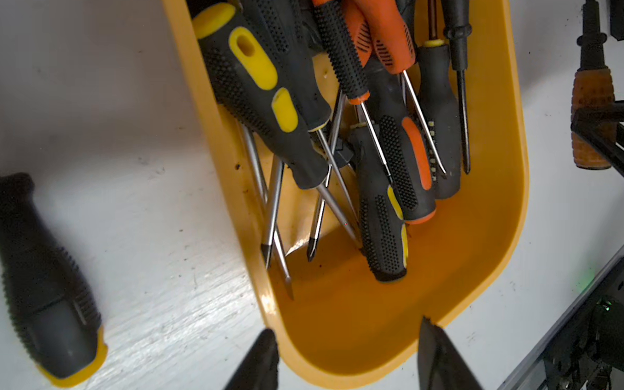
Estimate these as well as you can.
Input: how far between the point at (571, 182) and the point at (163, 282)
Give it in cm. Answer in JSON.
Output: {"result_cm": 37.8}
Input: From the camera's point of view, how much farther is the point at (415, 373) than the box at (366, 352) in cm? Answer in JSON.
Output: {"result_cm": 10.3}
Input: please estimate depth for the point at (590, 348)
Give it in cm. Answer in JSON.
Output: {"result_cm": 37.1}
Input: How far off is the yellow cap at (82, 374) from whoever took this picture in cm? Answer in JSON.
Output: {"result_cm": 15.1}
